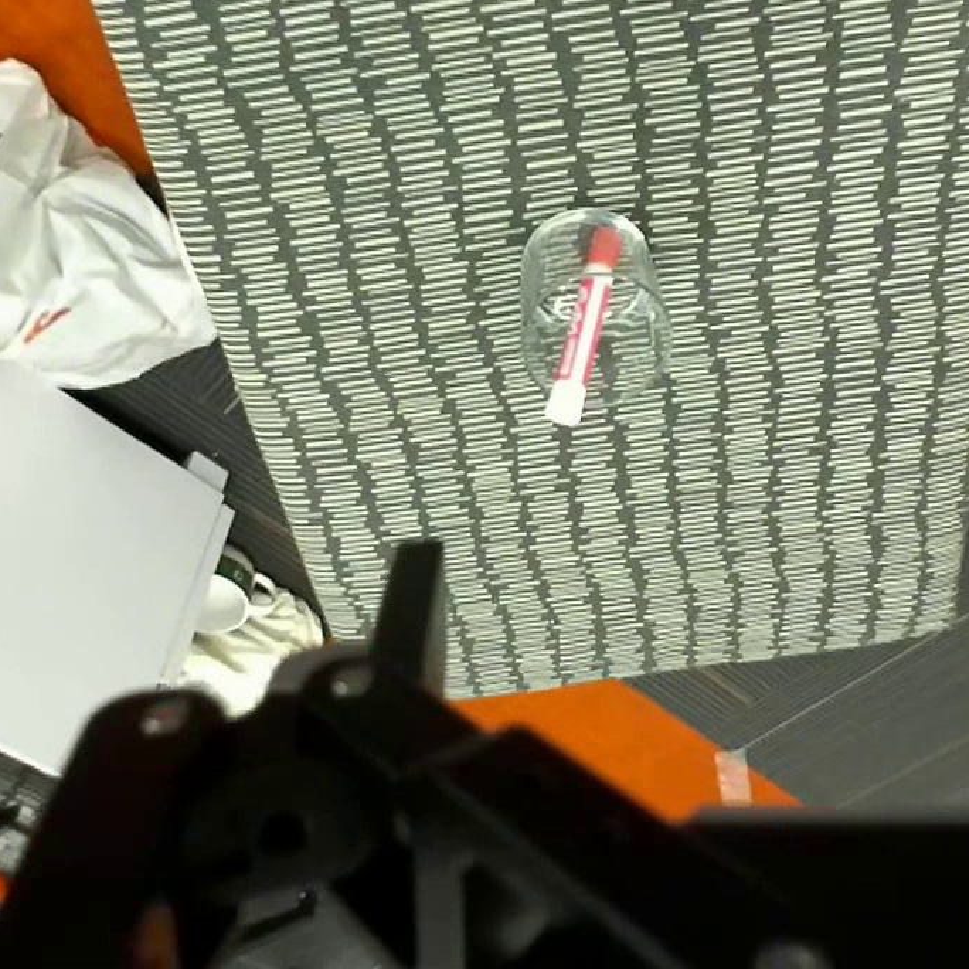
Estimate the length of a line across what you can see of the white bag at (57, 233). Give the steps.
Real size ~ 26.9 cm
Edge pixels: (37, 371), (74, 120)
Size in pixels = sqrt((74 - 37)**2 + (371 - 120)**2) = 254 px
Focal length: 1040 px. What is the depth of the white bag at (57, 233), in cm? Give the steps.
Distance = focal length * real size / size in pixels = 1040 * 26.9 / 254 = 110.1 cm
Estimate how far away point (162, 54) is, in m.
0.536
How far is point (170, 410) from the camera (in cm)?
126.5
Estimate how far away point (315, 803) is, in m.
0.114
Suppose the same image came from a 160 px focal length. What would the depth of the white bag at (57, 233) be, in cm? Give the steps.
Distance = focal length * real size / size in pixels = 160 * 26.9 / 254 = 16.9 cm
